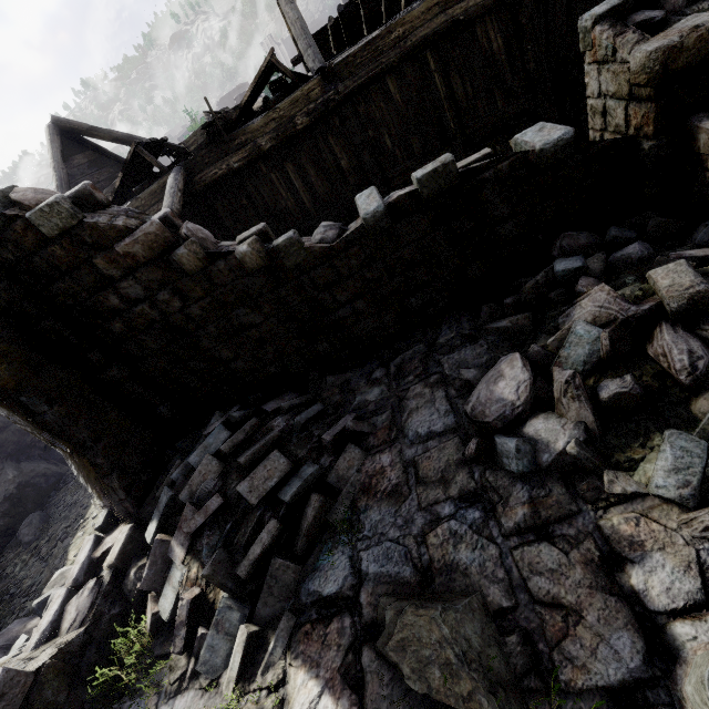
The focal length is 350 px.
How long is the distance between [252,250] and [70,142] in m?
13.9

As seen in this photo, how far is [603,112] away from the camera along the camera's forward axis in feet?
16.5

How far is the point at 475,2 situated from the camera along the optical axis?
27.2 feet

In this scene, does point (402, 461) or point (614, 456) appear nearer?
point (614, 456)

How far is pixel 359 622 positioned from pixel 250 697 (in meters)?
1.34

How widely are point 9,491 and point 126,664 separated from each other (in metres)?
7.37

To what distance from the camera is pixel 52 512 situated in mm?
9031

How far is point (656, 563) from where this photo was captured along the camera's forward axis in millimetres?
2875

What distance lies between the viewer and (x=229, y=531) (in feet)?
15.2

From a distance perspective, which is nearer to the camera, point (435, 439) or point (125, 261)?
point (435, 439)

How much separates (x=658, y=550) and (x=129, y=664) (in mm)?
5702

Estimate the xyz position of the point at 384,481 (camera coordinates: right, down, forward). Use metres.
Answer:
(0.40, 1.65, 4.61)

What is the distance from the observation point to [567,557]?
3.17 metres

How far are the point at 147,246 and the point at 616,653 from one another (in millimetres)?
6541

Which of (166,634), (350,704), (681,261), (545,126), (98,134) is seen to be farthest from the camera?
(98,134)

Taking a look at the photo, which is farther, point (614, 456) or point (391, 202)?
point (391, 202)

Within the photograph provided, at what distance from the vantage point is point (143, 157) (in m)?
10.6

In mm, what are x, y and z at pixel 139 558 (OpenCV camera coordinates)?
(-3167, 3004, 5211)

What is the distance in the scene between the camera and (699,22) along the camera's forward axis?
372 cm

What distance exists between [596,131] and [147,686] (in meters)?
9.48

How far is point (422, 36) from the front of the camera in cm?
857

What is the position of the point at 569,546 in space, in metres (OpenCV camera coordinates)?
(1.95, 1.74, 3.21)

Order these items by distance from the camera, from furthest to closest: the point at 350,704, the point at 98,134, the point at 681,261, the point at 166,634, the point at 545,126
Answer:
the point at 98,134, the point at 545,126, the point at 166,634, the point at 681,261, the point at 350,704
